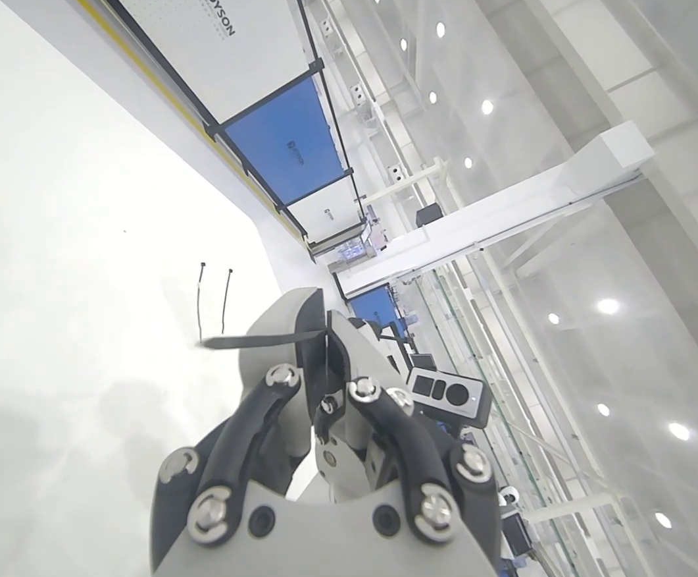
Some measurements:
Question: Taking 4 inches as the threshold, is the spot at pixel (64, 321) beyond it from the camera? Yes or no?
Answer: yes

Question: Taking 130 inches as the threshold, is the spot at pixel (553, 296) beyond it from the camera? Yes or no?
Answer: yes

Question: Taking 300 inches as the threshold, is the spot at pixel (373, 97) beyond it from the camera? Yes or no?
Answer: no

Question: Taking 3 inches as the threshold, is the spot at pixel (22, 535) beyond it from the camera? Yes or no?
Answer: yes

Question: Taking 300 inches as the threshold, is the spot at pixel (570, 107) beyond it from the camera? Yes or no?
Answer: no

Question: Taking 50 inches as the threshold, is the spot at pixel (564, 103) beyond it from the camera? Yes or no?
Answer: yes

